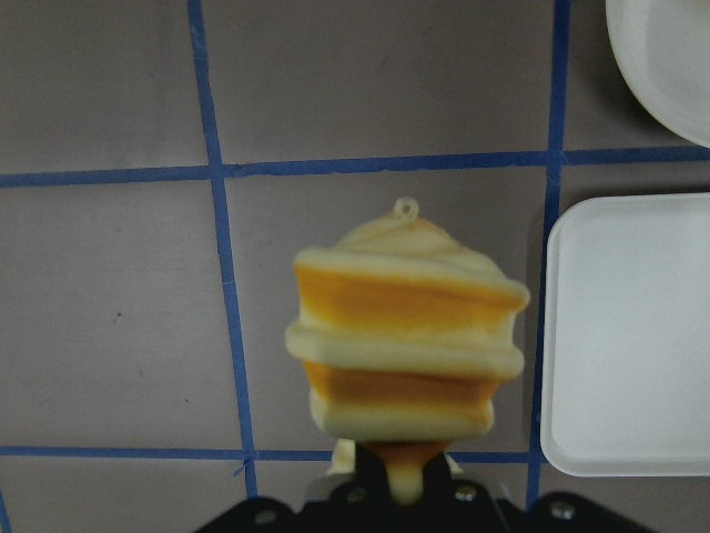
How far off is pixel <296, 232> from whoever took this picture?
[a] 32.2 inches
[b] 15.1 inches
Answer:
b
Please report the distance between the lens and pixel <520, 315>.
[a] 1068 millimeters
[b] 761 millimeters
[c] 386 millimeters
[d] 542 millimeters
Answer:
c
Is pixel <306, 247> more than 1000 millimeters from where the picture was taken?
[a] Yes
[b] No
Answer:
b
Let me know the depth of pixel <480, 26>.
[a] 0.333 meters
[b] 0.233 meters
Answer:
a
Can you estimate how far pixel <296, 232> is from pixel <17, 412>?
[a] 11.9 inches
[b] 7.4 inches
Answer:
a
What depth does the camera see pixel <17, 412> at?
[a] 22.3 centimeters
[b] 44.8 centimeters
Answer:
b
